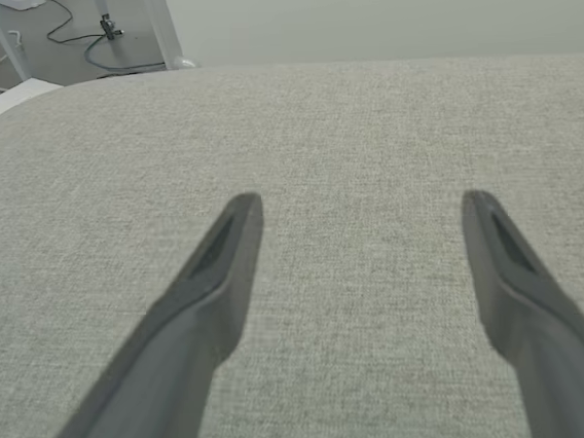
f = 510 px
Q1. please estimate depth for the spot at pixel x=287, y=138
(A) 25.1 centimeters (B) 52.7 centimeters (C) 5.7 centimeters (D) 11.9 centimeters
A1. A

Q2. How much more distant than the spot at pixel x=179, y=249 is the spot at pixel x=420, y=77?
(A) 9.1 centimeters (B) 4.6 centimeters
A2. A

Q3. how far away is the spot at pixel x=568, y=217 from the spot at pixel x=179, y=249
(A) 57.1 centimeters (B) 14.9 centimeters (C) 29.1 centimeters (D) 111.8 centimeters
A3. B

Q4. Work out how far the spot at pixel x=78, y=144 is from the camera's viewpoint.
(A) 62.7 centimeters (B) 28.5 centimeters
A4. B

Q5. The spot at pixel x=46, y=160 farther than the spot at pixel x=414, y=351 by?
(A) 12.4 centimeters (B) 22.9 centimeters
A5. A

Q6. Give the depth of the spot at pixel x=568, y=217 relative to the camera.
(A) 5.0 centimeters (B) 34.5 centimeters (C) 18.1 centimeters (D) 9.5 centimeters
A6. C

